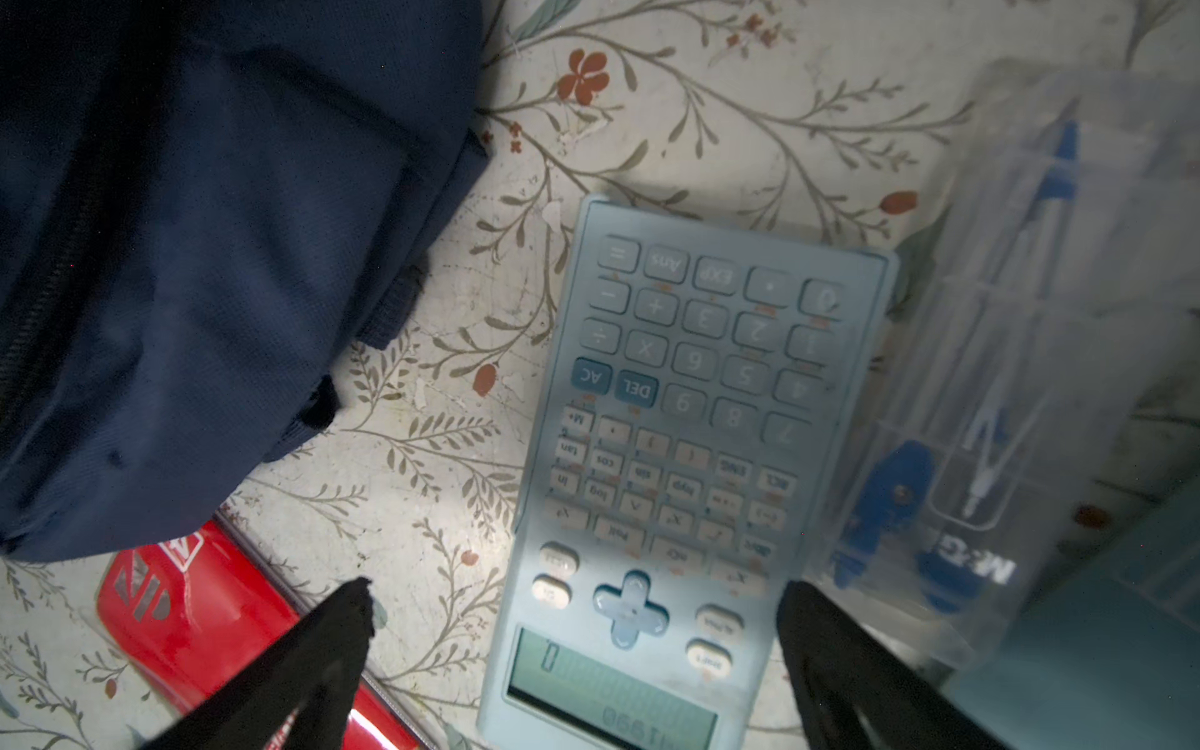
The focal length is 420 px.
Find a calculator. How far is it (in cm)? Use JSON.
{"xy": [714, 332], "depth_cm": 11.2}
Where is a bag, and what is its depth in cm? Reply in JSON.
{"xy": [244, 157], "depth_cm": 9.3}
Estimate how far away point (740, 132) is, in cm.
12.0
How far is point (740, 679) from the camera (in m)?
0.117
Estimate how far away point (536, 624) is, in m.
0.131
